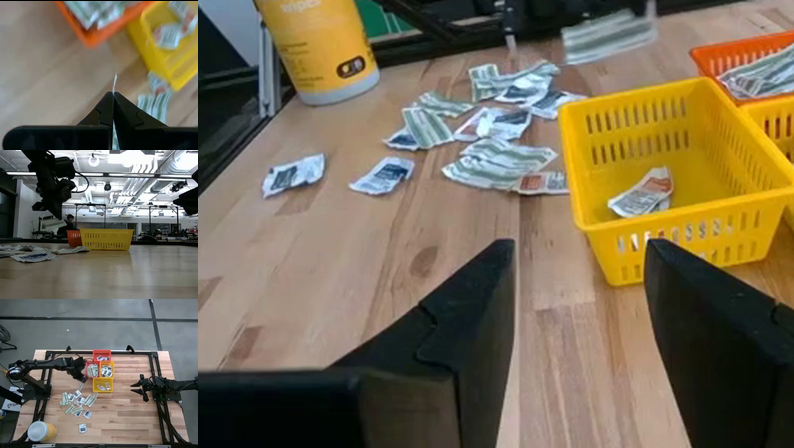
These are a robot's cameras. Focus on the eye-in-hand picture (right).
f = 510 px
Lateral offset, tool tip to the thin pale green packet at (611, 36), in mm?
Around 51 mm right.

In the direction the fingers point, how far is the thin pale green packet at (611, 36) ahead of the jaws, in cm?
It's 35.4 cm.

